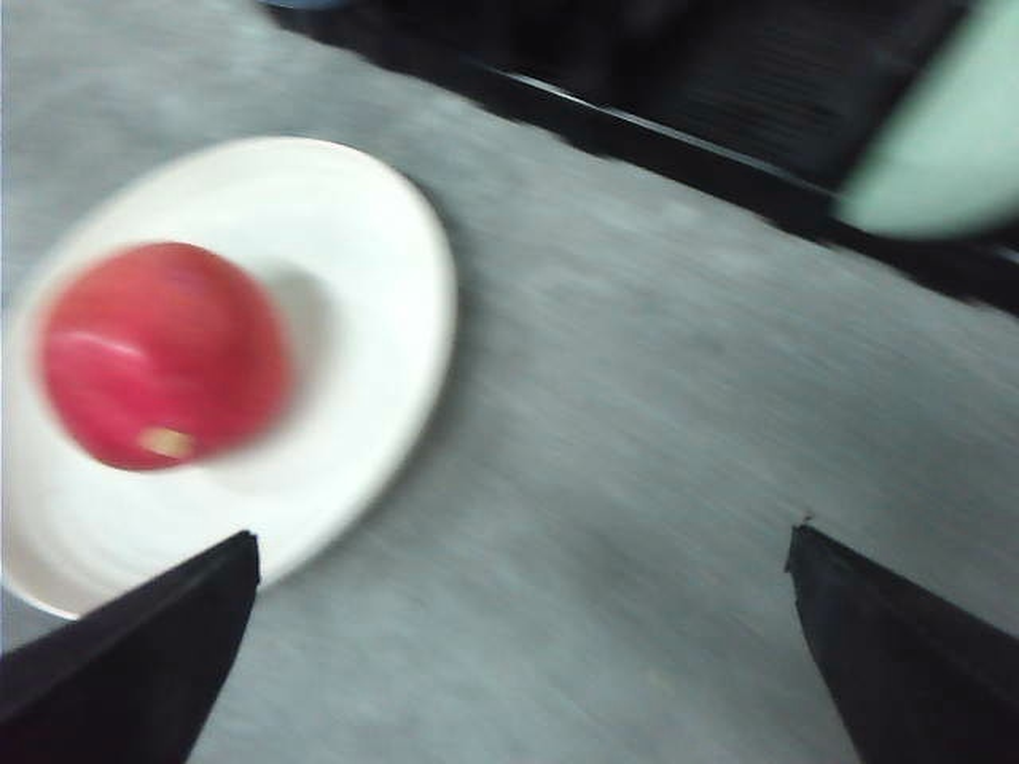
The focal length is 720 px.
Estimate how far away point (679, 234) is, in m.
0.265
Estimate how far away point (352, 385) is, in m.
0.273
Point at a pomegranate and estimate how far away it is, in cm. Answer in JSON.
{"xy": [161, 355], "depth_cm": 22.1}
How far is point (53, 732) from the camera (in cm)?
7.0
